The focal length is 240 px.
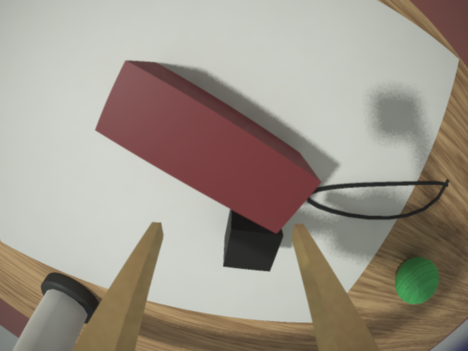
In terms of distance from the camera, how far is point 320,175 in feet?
0.606

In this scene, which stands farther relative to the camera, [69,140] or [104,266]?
[104,266]

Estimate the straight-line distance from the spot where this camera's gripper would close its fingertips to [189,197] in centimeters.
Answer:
7.0

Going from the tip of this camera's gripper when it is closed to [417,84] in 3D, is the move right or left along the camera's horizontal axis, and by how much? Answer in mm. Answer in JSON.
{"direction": "right", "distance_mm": 154}

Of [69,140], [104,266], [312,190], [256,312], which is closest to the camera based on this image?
[312,190]

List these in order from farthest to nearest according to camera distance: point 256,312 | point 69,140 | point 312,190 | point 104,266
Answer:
point 256,312
point 104,266
point 69,140
point 312,190

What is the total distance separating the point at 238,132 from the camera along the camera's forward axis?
0.119 meters

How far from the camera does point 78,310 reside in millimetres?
228

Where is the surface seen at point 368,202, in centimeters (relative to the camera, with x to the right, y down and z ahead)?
(12.1, 2.4, 19.5)

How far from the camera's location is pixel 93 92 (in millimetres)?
156

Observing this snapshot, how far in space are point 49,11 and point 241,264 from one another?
256 mm

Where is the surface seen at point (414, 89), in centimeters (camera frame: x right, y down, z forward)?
(14.8, -7.1, 15.2)

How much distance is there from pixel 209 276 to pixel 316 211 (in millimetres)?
122

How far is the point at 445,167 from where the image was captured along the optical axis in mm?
182

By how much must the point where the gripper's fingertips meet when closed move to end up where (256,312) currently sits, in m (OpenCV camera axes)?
(0.030, 0.133, 0.127)

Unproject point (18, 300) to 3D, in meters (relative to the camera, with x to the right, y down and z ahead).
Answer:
(-0.413, 0.239, 0.292)

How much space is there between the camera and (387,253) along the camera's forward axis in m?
0.224

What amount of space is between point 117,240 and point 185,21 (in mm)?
199

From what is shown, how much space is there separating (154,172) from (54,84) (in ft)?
0.379

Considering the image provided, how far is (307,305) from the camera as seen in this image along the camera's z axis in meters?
0.256

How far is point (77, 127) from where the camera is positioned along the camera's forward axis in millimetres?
166

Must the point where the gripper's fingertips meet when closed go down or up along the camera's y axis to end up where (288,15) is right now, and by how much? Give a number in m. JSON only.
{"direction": "up", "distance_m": 0.137}

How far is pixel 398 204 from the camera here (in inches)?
7.78

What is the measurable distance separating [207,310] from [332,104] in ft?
0.829

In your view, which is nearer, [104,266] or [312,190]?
[312,190]

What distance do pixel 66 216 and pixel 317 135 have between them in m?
0.243

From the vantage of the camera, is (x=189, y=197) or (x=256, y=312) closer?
(x=189, y=197)
